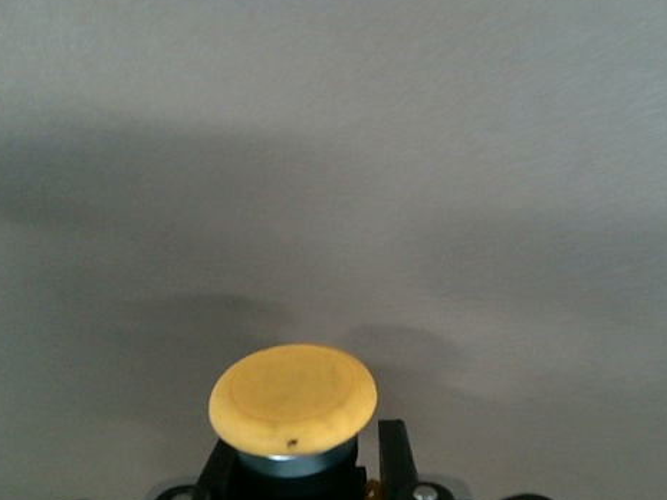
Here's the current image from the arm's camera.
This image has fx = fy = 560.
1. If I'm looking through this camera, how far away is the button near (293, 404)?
About 0.125 metres from the camera.
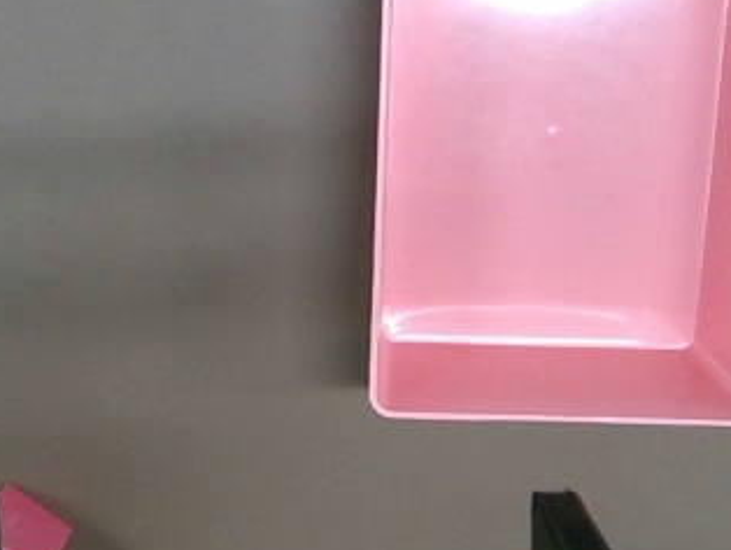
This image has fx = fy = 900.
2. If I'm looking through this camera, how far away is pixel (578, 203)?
About 0.616 metres from the camera.
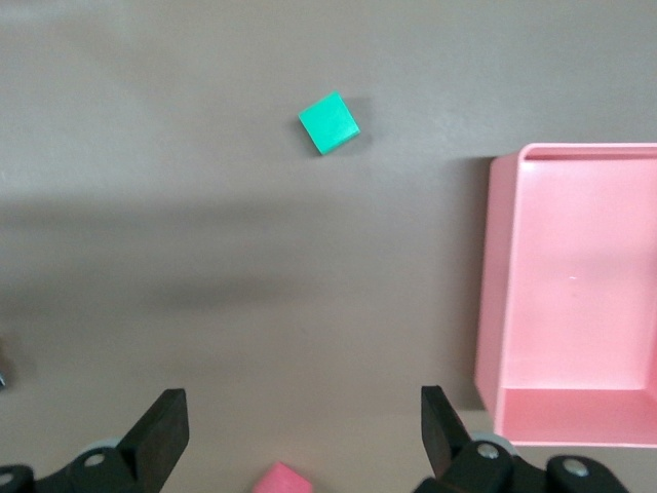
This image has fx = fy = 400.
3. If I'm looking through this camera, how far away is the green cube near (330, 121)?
About 0.420 metres from the camera.
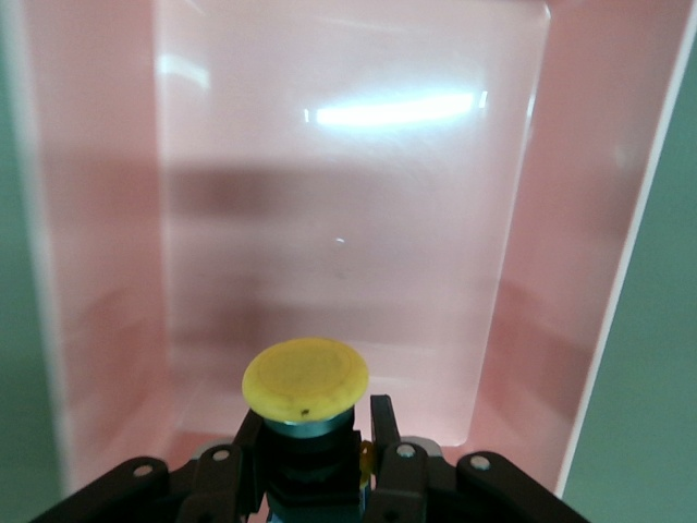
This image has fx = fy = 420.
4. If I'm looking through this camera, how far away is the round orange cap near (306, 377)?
About 0.126 metres from the camera.
